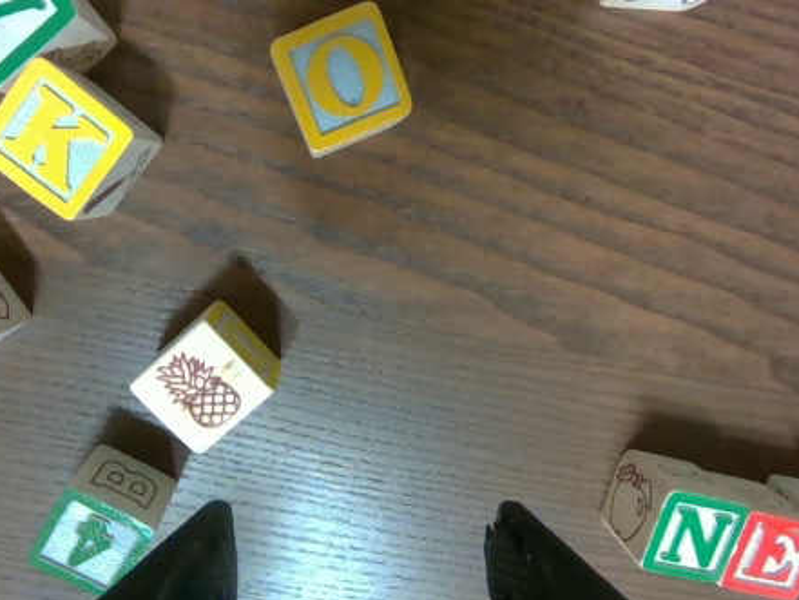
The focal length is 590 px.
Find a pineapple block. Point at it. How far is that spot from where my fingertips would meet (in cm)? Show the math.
Where the fingertips would meet: at (351, 535), depth ≈ 9.5 cm
Pineapple block: at (211, 379), depth ≈ 16.6 cm
Forward = object depth - fingertip depth = 16.6 - 9.5 = 7.1 cm
Right of the fingertips ≈ -4.0 cm
Down from the fingertips ≈ -1.9 cm
Distance = √(forward² + right² + down²) = √(7.1² + (-4.0)² + (-1.9)²) = 8.4 cm
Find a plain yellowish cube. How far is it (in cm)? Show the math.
Pixel: (66, 142)
Edge pixels: (29, 193), (104, 93)
Size in pixels = √((104 - 29)² + (193 - 93)²) = 125 px
Actual size ≈ 3.2 cm
Distance = focal length · actual size / size in pixels = 590 · 3.2 / 125 = 15.1 cm
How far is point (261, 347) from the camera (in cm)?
19.0
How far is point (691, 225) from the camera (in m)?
0.197
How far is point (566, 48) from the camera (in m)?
0.181
